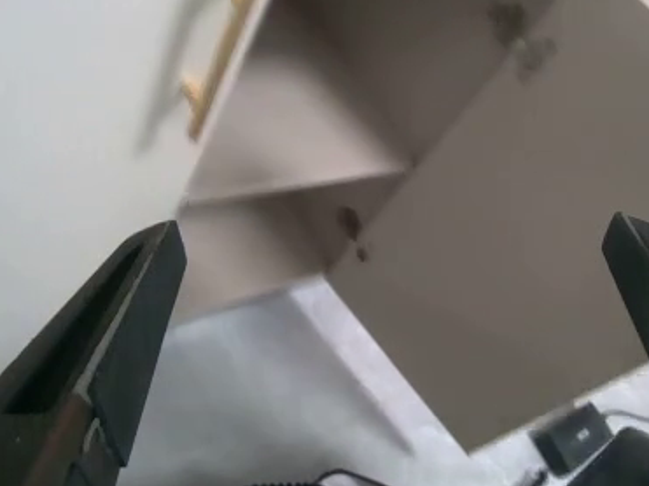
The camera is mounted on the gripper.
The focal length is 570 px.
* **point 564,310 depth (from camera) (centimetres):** 74
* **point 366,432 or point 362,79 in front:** point 362,79
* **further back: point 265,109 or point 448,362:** point 448,362
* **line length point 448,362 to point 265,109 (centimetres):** 48
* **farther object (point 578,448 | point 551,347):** point 578,448
